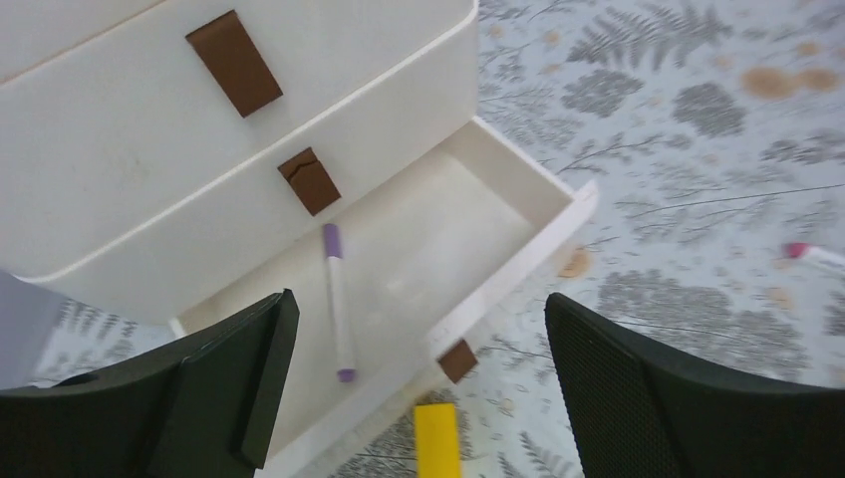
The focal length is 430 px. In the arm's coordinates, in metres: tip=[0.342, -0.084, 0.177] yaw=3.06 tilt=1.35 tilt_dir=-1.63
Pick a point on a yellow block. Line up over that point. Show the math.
Yellow block: pixel (435, 417)
Going straight down, the gripper lands at: (436, 357)
Error right in the image ≈ -0.004 m
Error up in the image ≈ -0.026 m
Image right, in the arm's axes = (cos(yaw), sin(yaw)) = (cos(3.06), sin(3.06)) = (-0.997, 0.082)
Image up, in the arm's axes = (-sin(yaw), cos(yaw)) = (-0.082, -0.997)
Move = error right · image right + error up · image up = -0.004 · (-0.997, 0.082) + (-0.026) · (-0.082, -0.997) = (0.006, 0.026) m
Target = tip + move = (0.342, -0.084) + (0.006, 0.026) = (0.348, -0.058) m
Length of the move = √(0.006² + 0.026²) = 0.027 m
Lined up before the move (within 0.02 m)? 0.027 ≥ 0.02, so no
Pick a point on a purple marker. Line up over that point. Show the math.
Purple marker: pixel (350, 372)
Going straight down, the gripper lands at: (436, 357)
Error right in the image ≈ -0.066 m
Error up in the image ≈ 0.006 m (measured parallel to the ground, though from here the point appears below the landing spot)
Image right, in the arm's axes = (cos(yaw), sin(yaw)) = (cos(3.06), sin(3.06)) = (-0.997, 0.082)
Image up, in the arm's axes = (-sin(yaw), cos(yaw)) = (-0.082, -0.997)
Move = error right · image right + error up · image up = -0.066 · (-0.997, 0.082) + 0.006 · (-0.082, -0.997) = (0.065, -0.011) m
Target = tip + move = (0.342, -0.084) + (0.065, -0.011) = (0.407, -0.095) m
Length of the move = √(0.065² + (-0.011)²) = 0.066 m
Lined up before the move (within 0.02 m)? 0.066 ≥ 0.02, so no
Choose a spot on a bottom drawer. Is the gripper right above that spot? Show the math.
Bottom drawer: pixel (458, 226)
Going straight down, the gripper lands at: (436, 357)
Error right in the image ≈ 0.014 m
Error up in the image ≈ 0.121 m
Image right, in the arm's axes = (cos(yaw), sin(yaw)) = (cos(3.06), sin(3.06)) = (-0.997, 0.082)
Image up, in the arm's axes = (-sin(yaw), cos(yaw)) = (-0.082, -0.997)
Move = error right · image right + error up · image up = 0.014 · (-0.997, 0.082) + 0.121 · (-0.082, -0.997) = (-0.024, -0.119) m
Target = tip + move = (0.342, -0.084) + (-0.024, -0.119) = (0.318, -0.203) m
Length of the move = √((-0.024)² + (-0.119)²) = 0.121 m
Lined up (within 0.02 m)? 0.121 ≥ 0.02, so no
